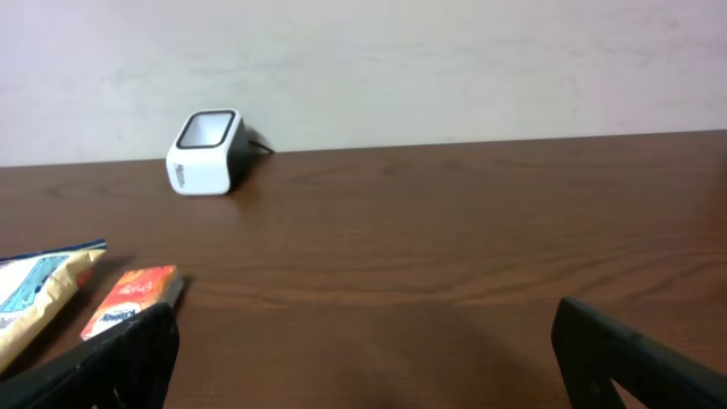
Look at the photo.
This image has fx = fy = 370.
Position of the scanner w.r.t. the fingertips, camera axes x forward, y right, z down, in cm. (38.5, -20.4, -10.0)
